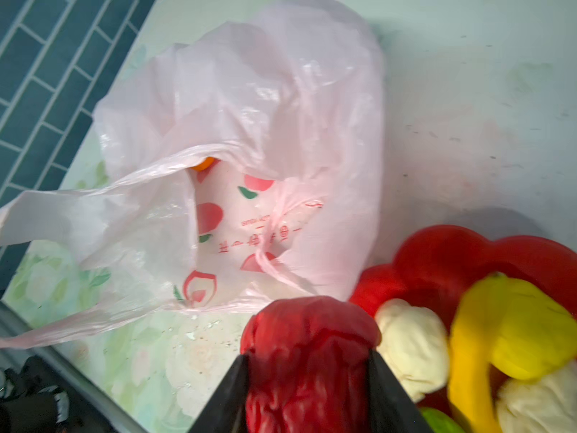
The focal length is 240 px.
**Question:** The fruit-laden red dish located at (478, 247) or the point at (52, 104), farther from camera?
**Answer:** The point at (52, 104).

